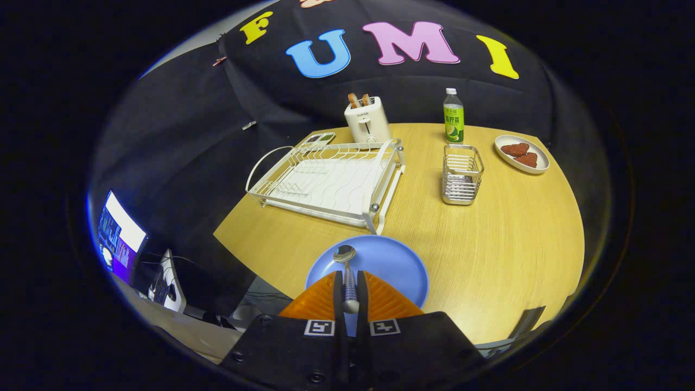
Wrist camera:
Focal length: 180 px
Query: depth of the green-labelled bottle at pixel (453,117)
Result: The camera is 39.1 centimetres from the green-labelled bottle at pixel (453,117).
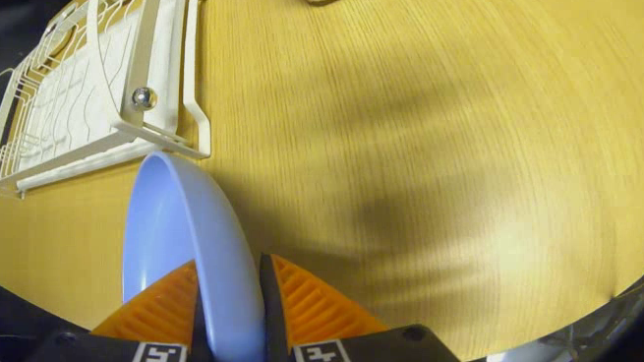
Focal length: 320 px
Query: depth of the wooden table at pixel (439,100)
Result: The camera is 18.1 centimetres from the wooden table at pixel (439,100).
